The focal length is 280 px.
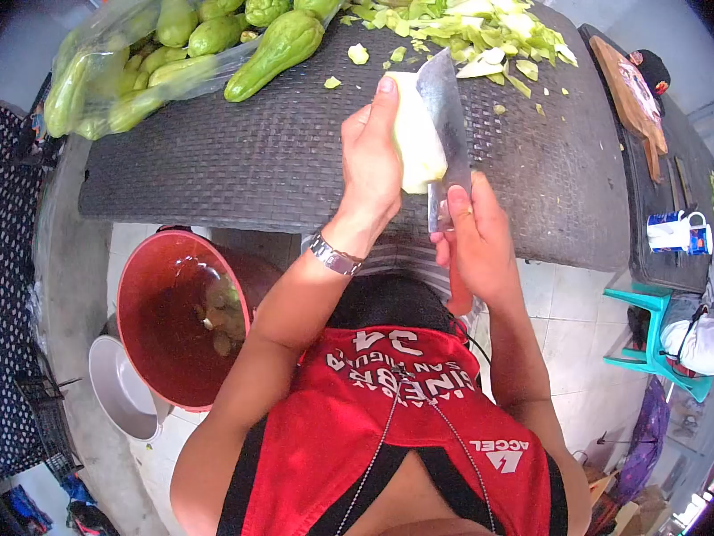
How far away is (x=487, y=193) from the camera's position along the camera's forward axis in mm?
238

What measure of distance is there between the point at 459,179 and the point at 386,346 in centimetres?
24.8

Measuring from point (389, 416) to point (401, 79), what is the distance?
0.293 metres

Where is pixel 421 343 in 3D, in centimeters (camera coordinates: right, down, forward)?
(10.3, 12.0, 42.1)

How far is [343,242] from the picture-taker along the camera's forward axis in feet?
0.874

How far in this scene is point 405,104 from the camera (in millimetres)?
214

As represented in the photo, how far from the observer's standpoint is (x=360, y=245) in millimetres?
274

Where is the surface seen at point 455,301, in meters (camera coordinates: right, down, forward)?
(0.117, 0.039, 0.314)

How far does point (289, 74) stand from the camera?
357 mm

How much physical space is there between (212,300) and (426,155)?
2.635 ft

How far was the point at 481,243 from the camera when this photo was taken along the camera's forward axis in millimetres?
231

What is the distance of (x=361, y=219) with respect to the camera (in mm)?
247

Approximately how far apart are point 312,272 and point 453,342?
0.951 feet

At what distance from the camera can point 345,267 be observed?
0.281 metres

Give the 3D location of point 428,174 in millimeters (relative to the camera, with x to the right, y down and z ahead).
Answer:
(68, -88, 243)

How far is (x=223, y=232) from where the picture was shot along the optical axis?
1033mm
